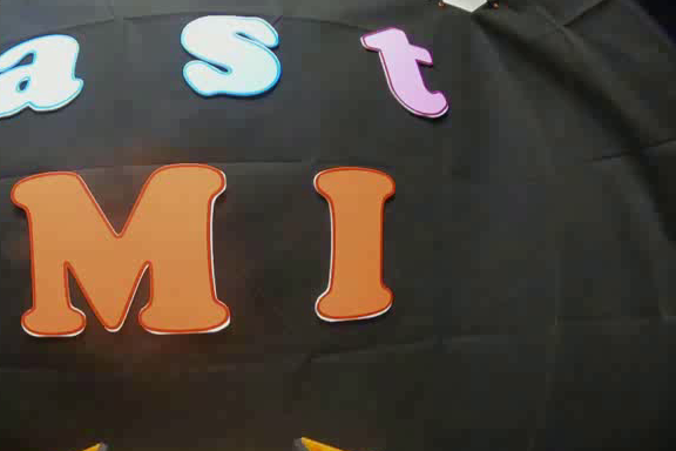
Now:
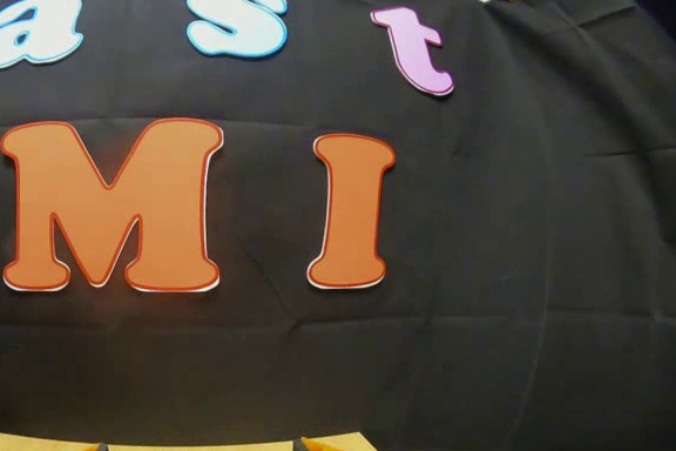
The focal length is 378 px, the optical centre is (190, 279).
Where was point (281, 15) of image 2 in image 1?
[273, 49]
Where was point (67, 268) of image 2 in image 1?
[82, 314]
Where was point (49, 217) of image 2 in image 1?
[63, 266]
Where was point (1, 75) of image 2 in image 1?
[7, 123]
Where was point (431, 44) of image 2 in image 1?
[422, 63]
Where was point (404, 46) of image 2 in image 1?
[396, 69]
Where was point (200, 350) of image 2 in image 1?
[215, 386]
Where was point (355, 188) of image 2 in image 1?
[357, 221]
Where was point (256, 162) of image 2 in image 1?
[259, 202]
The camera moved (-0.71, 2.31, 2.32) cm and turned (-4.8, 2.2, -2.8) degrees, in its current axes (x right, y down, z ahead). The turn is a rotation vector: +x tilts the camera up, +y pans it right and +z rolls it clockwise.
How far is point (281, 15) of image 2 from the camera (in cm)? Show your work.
Match in image 1: (273, 49)
Lens distortion: too large to triangulate
Estimated depth ≈ 54.6 cm
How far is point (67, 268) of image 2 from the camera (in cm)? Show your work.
Match in image 1: (82, 314)
Lens distortion: small
Corrected for the turn = (82, 314) rotated by (4.8, -2.2, 2.8) degrees = (66, 277)
Parallax in y = 277 − 268 = 9 px, too small to triangulate
Estimated depth ≈ 57.2 cm
